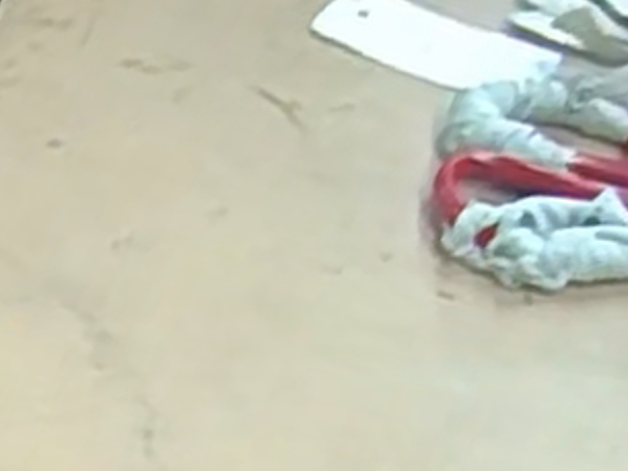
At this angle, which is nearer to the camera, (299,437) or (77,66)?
(299,437)

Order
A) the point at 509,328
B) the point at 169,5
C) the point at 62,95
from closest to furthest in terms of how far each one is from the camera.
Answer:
the point at 509,328, the point at 62,95, the point at 169,5

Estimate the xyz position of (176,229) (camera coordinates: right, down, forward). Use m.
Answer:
(-0.049, -0.002, 0.578)

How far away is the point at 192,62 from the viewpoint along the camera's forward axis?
66.5 cm

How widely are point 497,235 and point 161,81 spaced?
16.9cm

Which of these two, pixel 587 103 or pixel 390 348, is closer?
pixel 390 348

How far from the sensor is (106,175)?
1.959ft

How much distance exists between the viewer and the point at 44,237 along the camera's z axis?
0.566 metres

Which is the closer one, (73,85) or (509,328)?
(509,328)

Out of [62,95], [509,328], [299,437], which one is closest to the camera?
[299,437]

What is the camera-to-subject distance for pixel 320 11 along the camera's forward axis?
70.5 cm

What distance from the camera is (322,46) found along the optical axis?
694mm

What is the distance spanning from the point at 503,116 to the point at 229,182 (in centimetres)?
11.0

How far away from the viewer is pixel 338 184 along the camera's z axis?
61.1cm

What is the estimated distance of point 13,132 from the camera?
61.8 cm

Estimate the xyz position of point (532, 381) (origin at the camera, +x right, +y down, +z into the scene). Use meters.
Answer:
(0.073, 0.049, 0.532)

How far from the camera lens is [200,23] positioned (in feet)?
2.279

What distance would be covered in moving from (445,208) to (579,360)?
0.084 m

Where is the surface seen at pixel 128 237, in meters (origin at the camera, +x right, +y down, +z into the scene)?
(-0.065, 0.001, 0.570)

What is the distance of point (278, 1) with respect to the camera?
2.371 feet

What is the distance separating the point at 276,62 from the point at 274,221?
4.51 inches

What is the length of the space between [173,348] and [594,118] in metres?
0.217

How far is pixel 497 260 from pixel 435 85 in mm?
133
